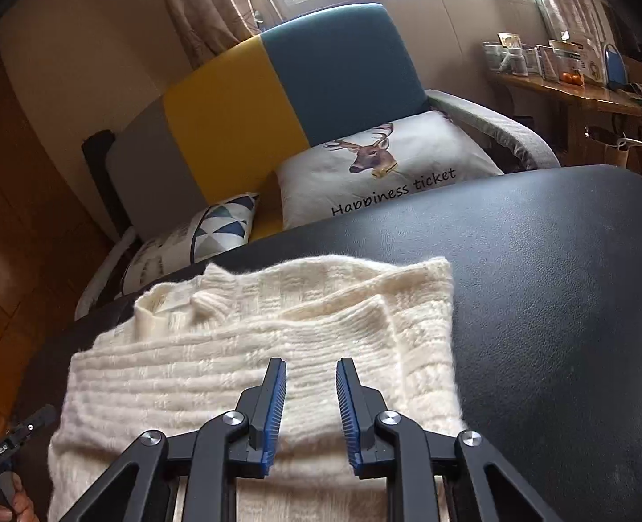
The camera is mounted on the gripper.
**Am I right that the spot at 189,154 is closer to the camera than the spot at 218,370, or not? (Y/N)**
N

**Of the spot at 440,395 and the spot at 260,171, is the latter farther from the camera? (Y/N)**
Y

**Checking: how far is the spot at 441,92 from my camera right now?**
It's roughly 65.7 cm from the lens.

